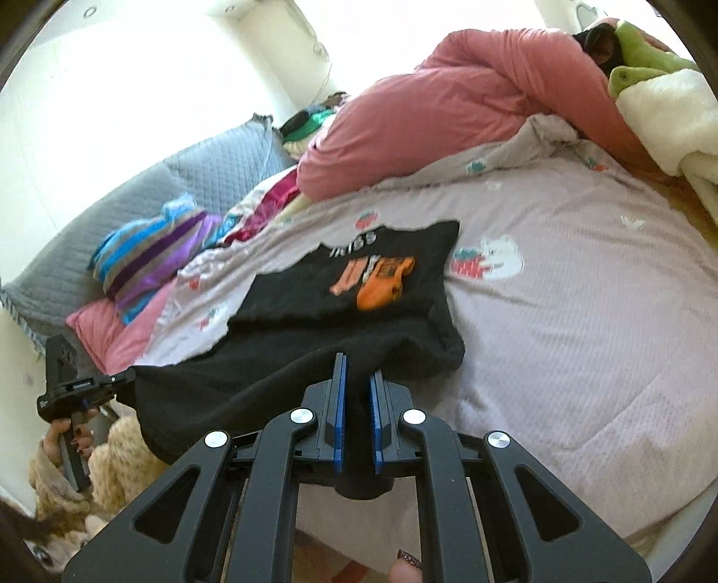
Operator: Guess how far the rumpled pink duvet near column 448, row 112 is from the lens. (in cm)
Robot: 46.1 centimetres.
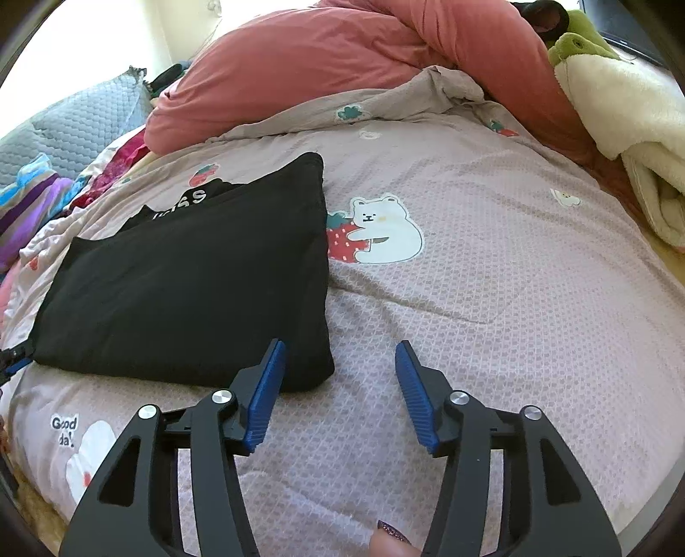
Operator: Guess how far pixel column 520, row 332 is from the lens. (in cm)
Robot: 11.9 centimetres.
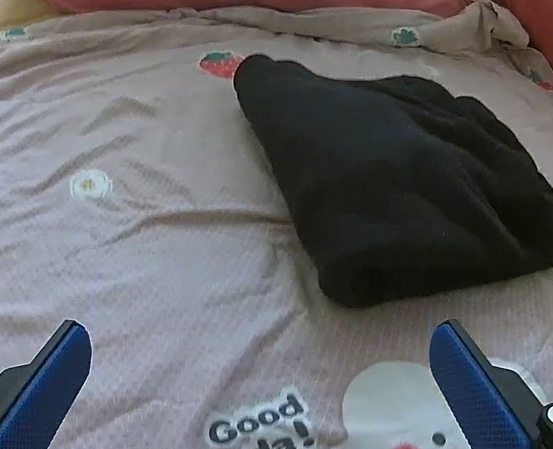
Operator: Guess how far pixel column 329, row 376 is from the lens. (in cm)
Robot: 19.8 centimetres.
